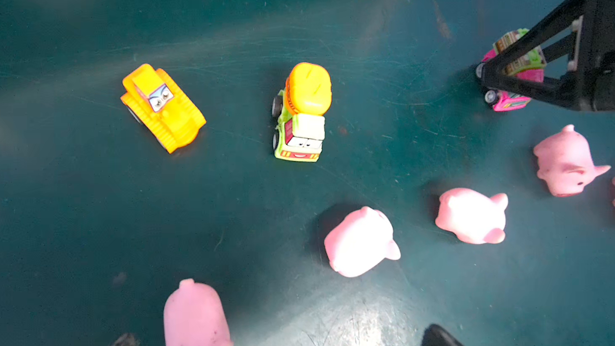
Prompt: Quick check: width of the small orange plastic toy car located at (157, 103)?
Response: 27mm

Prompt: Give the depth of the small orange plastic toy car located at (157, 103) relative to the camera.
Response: 151mm

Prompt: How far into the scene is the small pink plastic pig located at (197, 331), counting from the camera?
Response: 137mm

